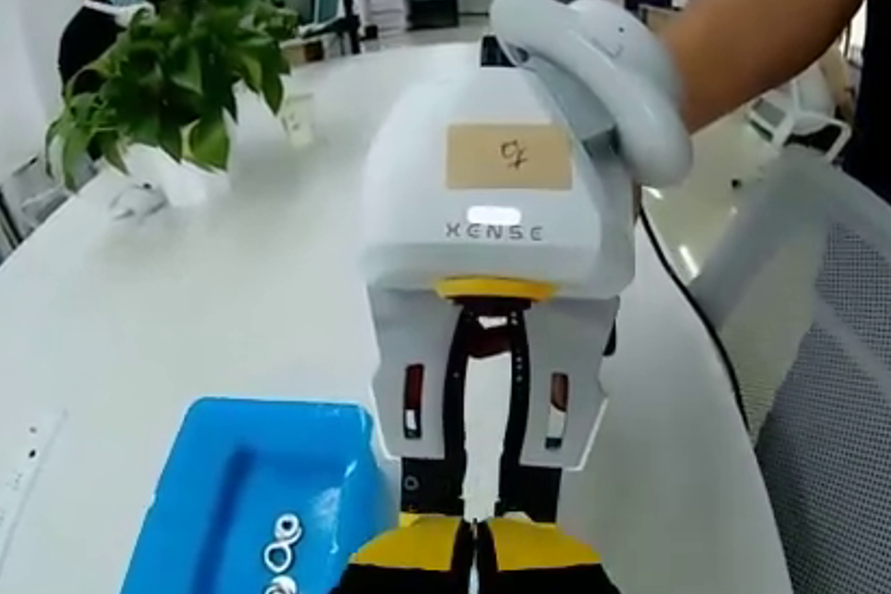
If the blue container at (252,462) had to be moved to sit on the centre marker, should it go right or left?
Answer: right
To put the blue container at (252,462) at the image centre by turning the camera, should the camera turn right or left?
Answer: left
